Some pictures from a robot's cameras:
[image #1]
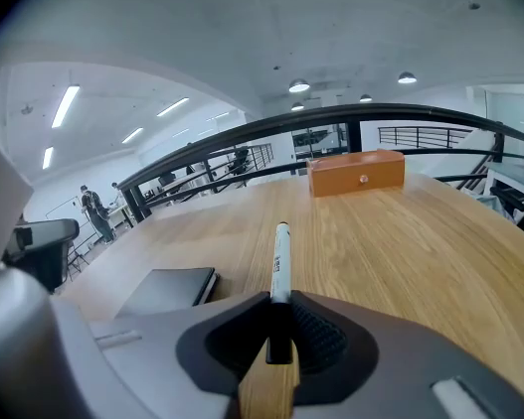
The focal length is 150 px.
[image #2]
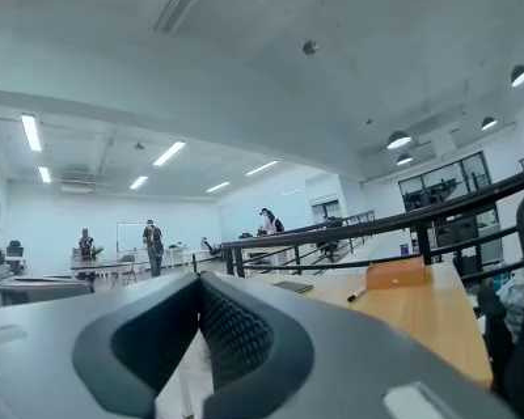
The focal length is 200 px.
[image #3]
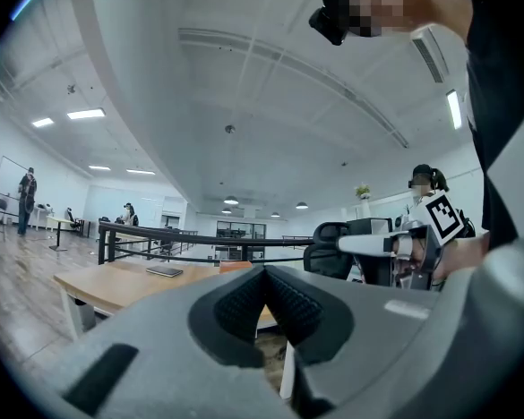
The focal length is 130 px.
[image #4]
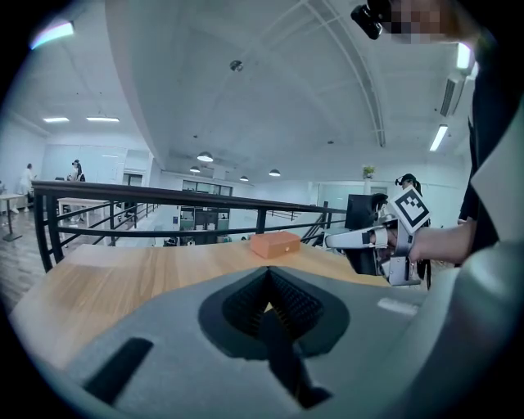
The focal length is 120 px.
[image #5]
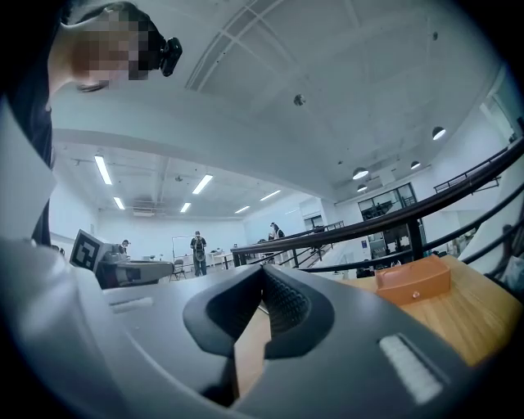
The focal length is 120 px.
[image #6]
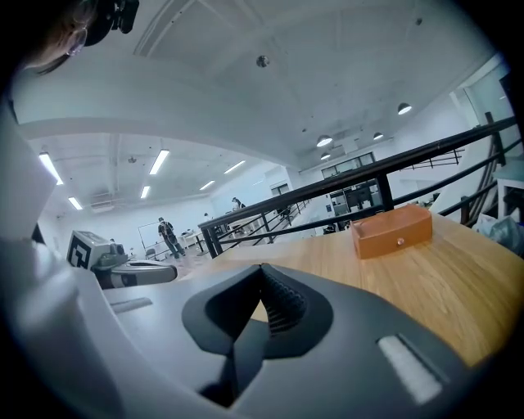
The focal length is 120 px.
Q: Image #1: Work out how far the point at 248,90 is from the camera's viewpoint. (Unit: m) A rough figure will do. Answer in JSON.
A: {"value_m": 4.0}
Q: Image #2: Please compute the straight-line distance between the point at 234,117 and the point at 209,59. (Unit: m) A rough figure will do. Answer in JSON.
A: {"value_m": 0.9}
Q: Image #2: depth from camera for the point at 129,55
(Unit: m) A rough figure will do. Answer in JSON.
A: {"value_m": 1.3}
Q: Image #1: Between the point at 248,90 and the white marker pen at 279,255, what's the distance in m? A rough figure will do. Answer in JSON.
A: {"value_m": 5.3}
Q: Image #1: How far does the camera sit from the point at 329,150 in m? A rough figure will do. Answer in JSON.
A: {"value_m": 6.6}
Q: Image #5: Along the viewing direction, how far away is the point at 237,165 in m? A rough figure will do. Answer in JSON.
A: {"value_m": 1.8}
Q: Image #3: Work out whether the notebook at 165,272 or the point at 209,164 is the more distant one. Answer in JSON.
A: {"value": "point at 209,164"}
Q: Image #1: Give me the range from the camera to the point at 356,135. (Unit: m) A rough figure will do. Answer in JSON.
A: {"value_m": 0.6}
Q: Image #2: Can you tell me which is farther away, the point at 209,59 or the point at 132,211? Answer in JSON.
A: {"value": "point at 132,211"}
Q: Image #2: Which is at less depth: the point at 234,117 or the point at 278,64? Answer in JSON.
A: {"value": "point at 234,117"}
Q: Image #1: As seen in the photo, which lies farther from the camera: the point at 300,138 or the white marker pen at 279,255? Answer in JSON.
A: {"value": "point at 300,138"}
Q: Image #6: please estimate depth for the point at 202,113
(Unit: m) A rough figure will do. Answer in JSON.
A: {"value_m": 1.5}
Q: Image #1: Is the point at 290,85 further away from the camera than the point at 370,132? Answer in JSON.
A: {"value": false}
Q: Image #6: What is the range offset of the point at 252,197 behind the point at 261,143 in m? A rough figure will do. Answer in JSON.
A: {"value_m": 2.6}
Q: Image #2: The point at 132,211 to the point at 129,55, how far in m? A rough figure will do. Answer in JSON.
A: {"value_m": 5.5}
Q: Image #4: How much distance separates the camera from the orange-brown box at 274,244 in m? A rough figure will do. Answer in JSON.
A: {"value_m": 0.5}
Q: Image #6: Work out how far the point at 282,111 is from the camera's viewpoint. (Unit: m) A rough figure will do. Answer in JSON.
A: {"value_m": 3.3}
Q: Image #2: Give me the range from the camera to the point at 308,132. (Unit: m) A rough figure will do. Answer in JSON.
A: {"value_m": 3.9}
